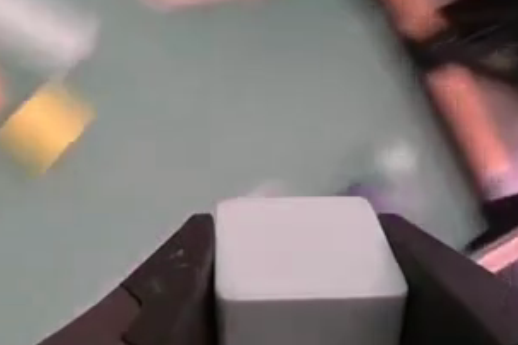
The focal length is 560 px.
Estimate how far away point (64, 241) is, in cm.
29.3
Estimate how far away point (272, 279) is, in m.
0.088
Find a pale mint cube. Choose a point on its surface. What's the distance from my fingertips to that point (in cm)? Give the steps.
Where the fingertips would meet: at (293, 251), depth ≈ 11.0 cm
Pale mint cube: at (308, 289), depth ≈ 8.6 cm
Ahead = object depth - fingertip depth = 8.6 - 11.0 = -2.4 cm
Right of the fingertips ≈ 0.0 cm
Down from the fingertips ≈ 0.2 cm
Straight-line distance = √(ahead² + right² + down²) = √((-2.4)² + 0.0² + 0.2²) = 2.4 cm
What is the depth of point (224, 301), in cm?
8.4
